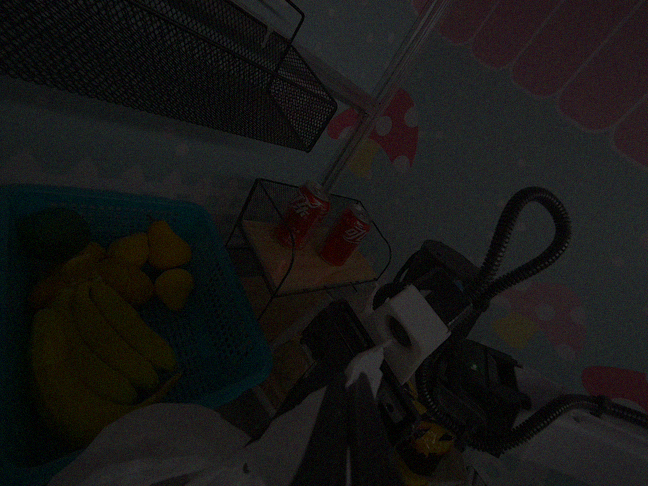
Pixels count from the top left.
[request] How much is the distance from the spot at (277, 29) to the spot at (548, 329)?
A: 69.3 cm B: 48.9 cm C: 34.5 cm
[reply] A
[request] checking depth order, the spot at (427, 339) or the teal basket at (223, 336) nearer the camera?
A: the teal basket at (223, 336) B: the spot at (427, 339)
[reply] B
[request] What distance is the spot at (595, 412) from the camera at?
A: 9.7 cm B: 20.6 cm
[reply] B
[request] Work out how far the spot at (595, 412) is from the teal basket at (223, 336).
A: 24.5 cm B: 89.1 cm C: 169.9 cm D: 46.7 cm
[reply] D
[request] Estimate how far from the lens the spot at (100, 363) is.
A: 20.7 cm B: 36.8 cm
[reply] B
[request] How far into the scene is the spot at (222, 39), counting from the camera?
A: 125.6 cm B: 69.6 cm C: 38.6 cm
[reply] C
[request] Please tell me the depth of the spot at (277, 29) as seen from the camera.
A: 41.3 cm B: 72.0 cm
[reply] A
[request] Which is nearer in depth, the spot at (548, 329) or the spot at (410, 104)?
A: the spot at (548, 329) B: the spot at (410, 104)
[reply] A
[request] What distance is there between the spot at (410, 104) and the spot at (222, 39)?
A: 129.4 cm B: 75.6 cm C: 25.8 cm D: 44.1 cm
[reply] D
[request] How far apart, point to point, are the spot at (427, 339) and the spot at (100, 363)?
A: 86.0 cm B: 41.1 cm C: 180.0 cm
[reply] B
